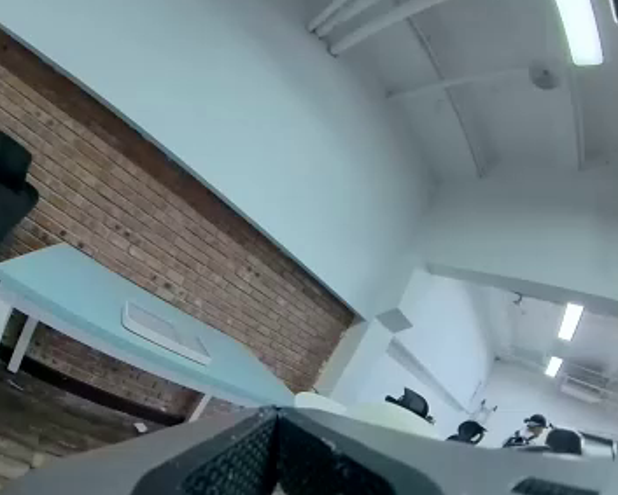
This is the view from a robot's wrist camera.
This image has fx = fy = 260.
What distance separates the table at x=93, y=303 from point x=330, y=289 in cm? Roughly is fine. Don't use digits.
One hundred sixty-two centimetres.
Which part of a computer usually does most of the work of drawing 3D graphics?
The graphics processor (GPU).
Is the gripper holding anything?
No, nothing can be seen held in the gripper.
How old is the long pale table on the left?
Can't tell from the photo.
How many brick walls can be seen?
One brick wall can be seen.
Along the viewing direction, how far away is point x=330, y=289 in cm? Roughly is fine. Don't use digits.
Two hundred three centimetres.
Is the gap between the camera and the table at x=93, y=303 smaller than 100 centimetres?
Yes.
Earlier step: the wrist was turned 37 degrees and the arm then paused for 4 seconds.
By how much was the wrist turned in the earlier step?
37 degrees.
